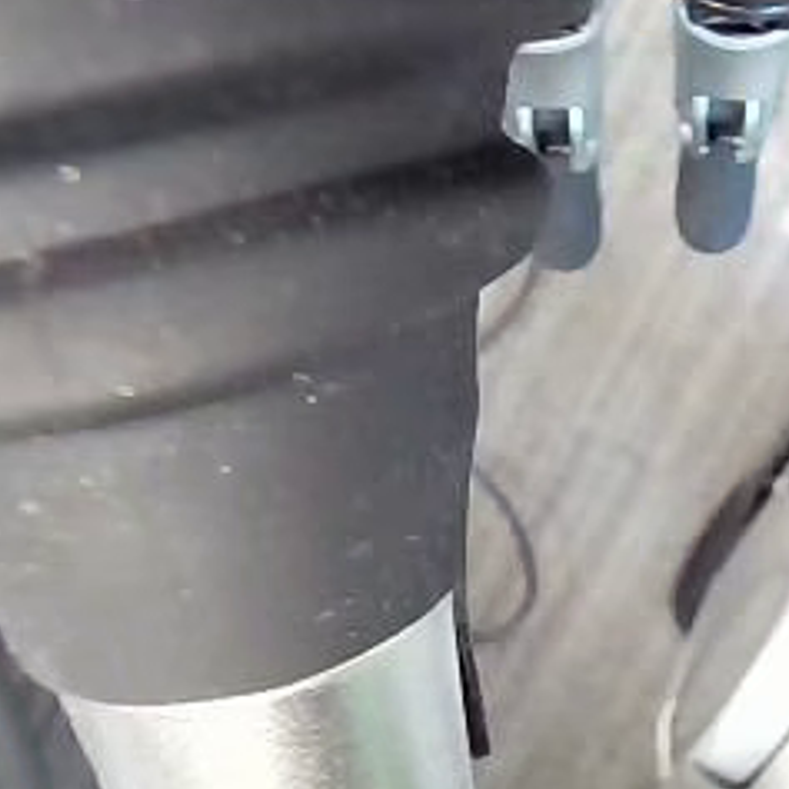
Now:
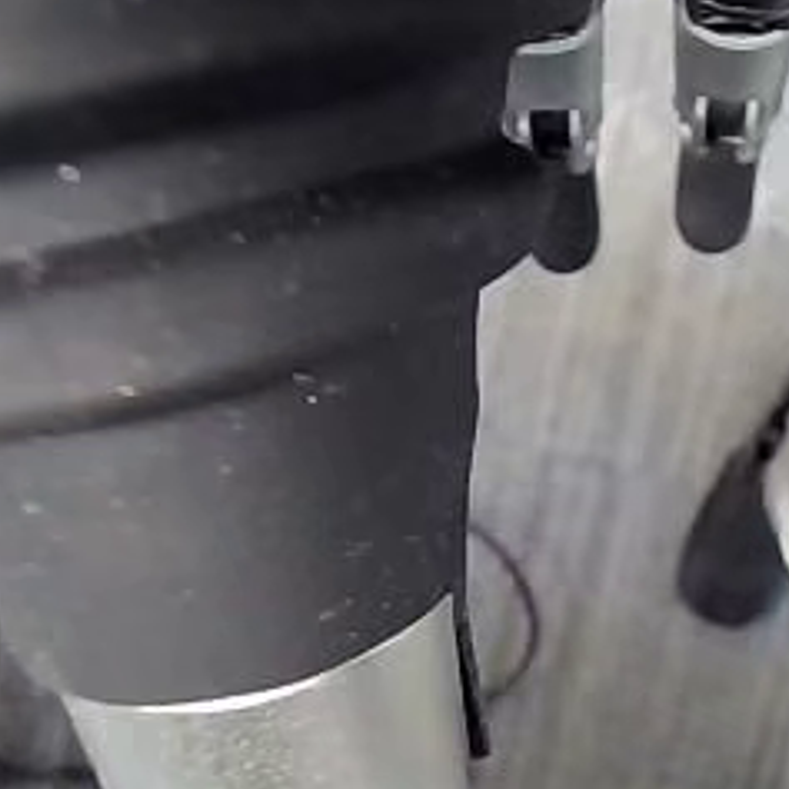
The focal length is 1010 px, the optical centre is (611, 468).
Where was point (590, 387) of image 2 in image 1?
[642, 382]
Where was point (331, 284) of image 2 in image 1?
on the gripper
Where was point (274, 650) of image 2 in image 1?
on the gripper
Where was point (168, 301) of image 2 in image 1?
on the gripper
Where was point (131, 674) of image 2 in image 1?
on the gripper
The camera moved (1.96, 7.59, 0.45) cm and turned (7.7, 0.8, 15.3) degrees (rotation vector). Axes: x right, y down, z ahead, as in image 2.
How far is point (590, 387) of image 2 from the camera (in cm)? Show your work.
In image 1: (642, 382)
Lens distortion: small
With the camera's turn undone = (642, 382) rotated by (-7.7, -0.8, -15.3) degrees = (622, 513)
Shift in y = 513 − 387 = 126 px
Pixels from centre = 513 − 468 = 45 px
Depth = (focal length × move down − pixels from centre × move ahead) / shift = (1010 × 7.59 − 45 × 0.45) / 126 = (7665.9 − 20.25) / 126 = 7645.65 / 126 = 60.7 cm
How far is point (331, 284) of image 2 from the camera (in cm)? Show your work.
In image 1: it moves with the camera, so can't triangulate
Estimated depth ≈ 5.4 cm
